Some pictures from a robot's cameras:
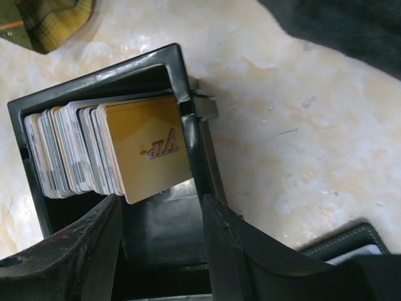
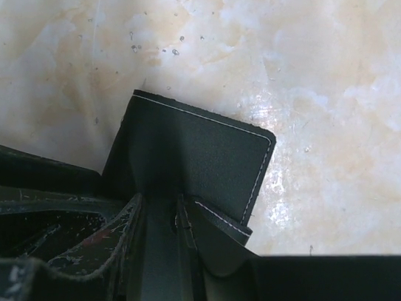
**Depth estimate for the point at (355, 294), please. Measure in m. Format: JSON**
{"result_m": 0.033}

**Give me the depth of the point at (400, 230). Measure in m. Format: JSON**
{"result_m": 0.180}

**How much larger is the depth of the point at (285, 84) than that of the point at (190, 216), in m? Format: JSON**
{"result_m": 0.056}

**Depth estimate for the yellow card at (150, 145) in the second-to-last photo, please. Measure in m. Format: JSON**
{"result_m": 0.193}

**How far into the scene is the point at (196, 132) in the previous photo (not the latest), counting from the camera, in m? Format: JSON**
{"result_m": 0.174}

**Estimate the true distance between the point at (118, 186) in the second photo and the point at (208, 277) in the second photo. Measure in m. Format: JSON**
{"result_m": 0.101}

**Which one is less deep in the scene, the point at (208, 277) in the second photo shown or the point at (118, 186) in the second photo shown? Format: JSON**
{"result": "point at (208, 277) in the second photo shown"}

